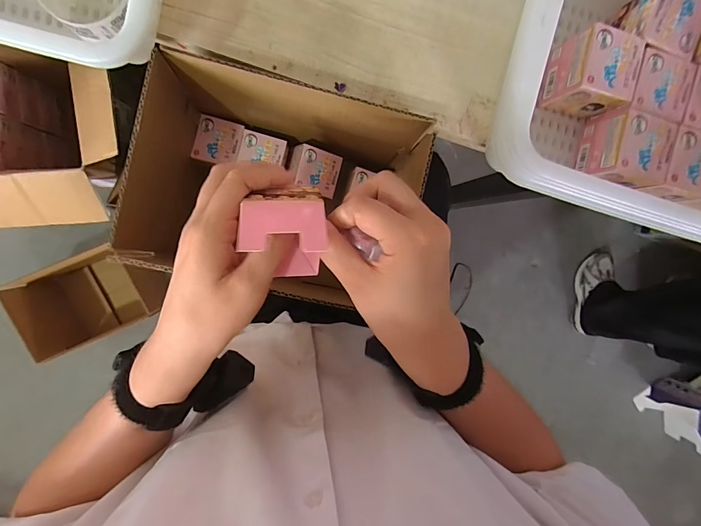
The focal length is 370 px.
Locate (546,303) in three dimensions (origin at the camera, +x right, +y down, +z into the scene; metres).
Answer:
(0.661, 0.136, 1.240)

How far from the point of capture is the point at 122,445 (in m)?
0.297

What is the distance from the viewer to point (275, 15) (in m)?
0.394

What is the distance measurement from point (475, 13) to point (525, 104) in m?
0.195

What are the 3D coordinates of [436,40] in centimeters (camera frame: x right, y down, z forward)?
(9.9, -25.5, 42.1)

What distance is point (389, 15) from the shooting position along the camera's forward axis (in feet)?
1.343

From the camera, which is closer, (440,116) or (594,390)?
(440,116)

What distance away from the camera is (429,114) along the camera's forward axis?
0.425m

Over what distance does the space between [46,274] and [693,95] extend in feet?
4.240

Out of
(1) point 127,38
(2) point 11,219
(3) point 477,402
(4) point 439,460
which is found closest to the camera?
(4) point 439,460

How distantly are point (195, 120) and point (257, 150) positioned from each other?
0.279ft

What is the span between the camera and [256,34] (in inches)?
15.48

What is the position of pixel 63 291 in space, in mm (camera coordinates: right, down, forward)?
(-777, 77, 994)

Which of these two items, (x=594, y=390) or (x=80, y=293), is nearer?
(x=80, y=293)

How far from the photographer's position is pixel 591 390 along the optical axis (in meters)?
1.304

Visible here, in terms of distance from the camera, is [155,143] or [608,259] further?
[608,259]

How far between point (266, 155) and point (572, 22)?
0.387m

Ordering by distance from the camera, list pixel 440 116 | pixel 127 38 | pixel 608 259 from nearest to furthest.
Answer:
pixel 127 38, pixel 440 116, pixel 608 259

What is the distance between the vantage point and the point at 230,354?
340 mm

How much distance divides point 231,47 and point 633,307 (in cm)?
127.9

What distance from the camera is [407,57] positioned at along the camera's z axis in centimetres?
41.8

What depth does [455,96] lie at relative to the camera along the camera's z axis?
1.395ft
